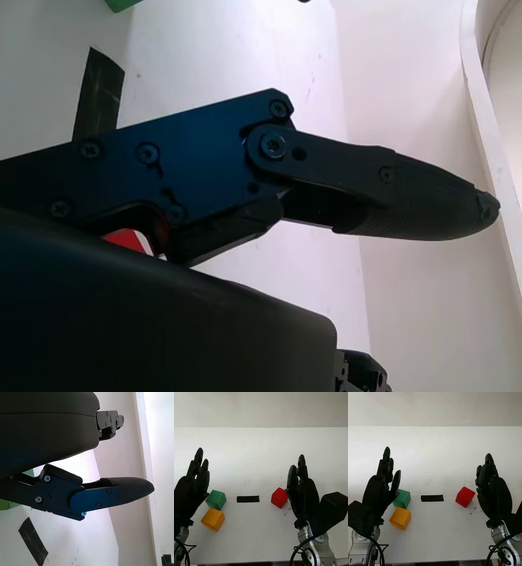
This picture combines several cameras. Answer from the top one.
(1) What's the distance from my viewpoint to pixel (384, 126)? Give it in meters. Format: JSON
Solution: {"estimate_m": 0.769}
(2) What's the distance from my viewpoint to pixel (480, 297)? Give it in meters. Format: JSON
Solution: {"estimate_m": 0.571}
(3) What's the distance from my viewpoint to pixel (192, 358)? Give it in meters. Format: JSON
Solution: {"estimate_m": 0.065}
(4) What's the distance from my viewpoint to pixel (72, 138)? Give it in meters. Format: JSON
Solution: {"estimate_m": 0.257}
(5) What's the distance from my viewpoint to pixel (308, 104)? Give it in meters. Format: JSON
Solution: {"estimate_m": 0.658}
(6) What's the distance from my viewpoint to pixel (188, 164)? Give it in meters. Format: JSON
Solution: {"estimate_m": 0.085}
